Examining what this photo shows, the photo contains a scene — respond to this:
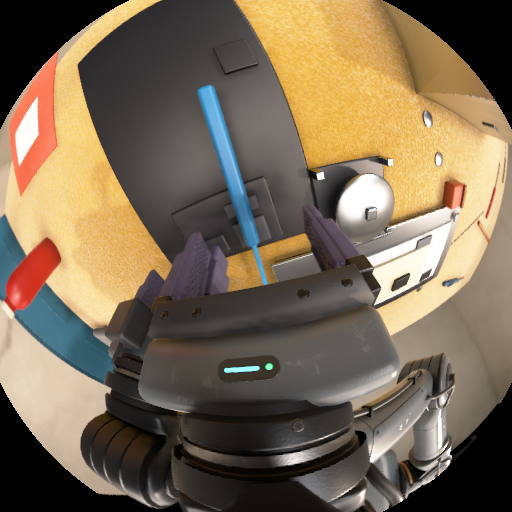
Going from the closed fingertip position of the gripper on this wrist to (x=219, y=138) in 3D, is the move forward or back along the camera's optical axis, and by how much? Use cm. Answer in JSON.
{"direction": "back", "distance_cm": 2.7}

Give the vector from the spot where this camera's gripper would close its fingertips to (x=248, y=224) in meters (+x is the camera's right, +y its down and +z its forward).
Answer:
(-0.005, -0.011, 0.028)

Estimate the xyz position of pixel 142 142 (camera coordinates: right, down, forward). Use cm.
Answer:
(-12.6, -12.6, 13.2)

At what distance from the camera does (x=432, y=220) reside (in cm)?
19.8

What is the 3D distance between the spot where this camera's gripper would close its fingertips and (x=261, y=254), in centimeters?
9.5

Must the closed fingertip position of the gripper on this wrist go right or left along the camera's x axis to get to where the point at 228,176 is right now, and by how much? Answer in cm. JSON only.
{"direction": "left", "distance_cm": 2.3}

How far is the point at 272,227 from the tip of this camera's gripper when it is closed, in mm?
58

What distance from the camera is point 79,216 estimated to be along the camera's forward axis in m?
0.176

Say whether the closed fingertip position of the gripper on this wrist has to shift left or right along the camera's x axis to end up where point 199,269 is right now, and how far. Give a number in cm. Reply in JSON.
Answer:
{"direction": "left", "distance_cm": 4.2}

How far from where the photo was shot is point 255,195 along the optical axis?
174 millimetres

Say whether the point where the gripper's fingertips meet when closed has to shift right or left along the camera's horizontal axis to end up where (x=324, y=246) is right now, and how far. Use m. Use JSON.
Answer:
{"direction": "right", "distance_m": 0.042}

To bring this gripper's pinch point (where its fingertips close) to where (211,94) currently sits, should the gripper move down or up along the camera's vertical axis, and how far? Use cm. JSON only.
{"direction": "up", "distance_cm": 11.7}

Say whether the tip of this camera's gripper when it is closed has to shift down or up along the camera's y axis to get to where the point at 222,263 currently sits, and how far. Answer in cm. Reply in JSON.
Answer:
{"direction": "down", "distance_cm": 3.0}

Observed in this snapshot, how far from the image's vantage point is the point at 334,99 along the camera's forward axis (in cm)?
12.0

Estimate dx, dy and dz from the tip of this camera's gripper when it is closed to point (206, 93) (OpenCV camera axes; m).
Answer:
(-0.040, -0.118, -0.055)

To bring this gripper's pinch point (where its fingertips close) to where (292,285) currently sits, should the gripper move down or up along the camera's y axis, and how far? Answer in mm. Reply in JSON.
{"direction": "down", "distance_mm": 33}

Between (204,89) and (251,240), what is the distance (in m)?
0.165

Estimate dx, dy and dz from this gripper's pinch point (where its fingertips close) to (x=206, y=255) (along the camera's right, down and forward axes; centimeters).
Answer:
(-4.3, 2.1, 0.1)
